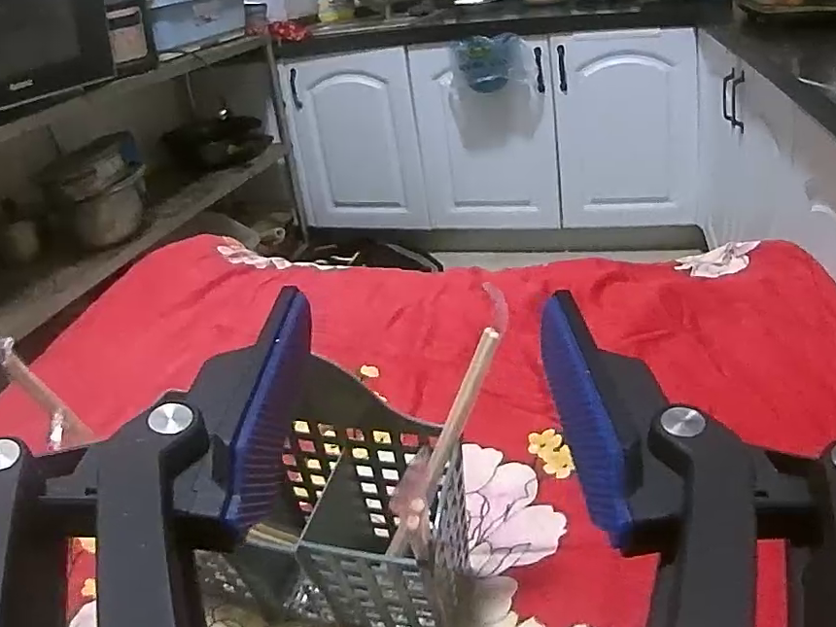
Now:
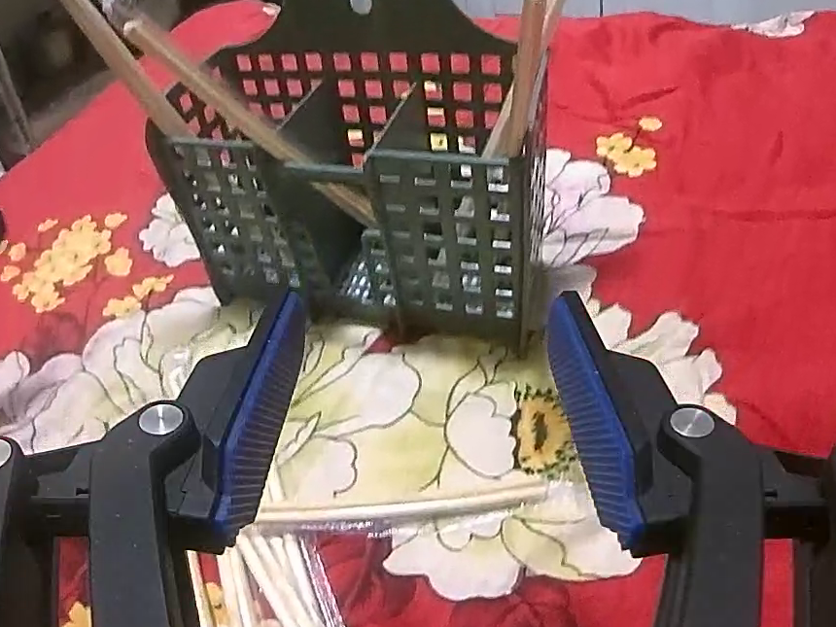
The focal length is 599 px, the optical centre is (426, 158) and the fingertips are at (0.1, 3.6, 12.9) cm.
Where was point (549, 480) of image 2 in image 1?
out of view
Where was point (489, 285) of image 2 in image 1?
[411, 619]
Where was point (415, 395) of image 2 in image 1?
out of view
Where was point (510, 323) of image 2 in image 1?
out of view
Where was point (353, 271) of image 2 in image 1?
[296, 589]
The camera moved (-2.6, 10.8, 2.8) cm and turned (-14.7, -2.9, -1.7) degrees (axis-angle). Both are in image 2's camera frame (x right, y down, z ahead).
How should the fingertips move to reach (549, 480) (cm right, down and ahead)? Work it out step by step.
Same point in image 1: out of view, so can't triangulate
Depth by eye ≈ 20.5 cm
Right of the camera ≈ 4.8 cm
Down from the camera ≈ 12.5 cm
From the fingertips = (right, down, depth) - fingertips = (4.8, 12.5, 20.5) - (0.1, 3.6, 12.9) = (4.7, 8.9, 7.6) cm
Between the fingers? no
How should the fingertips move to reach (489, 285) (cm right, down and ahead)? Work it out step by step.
Same point in image 1: (411, 619)
Lens distortion: too large to triangulate
Depth by eye ≈ 25.2 cm
Right of the camera = (x - centre x) × depth / focal length = (489 - 426) × 25.2 / 599 = 2.7 cm
Down from the camera = (y - centre y) × depth / focal length = (285 - 158) × 25.2 / 599 = 5.3 cm
From the fingertips = (right, down, depth) - fingertips = (2.7, 5.3, 25.2) - (0.1, 3.6, 12.9) = (2.6, 1.7, 12.3) cm
Between the fingers? no
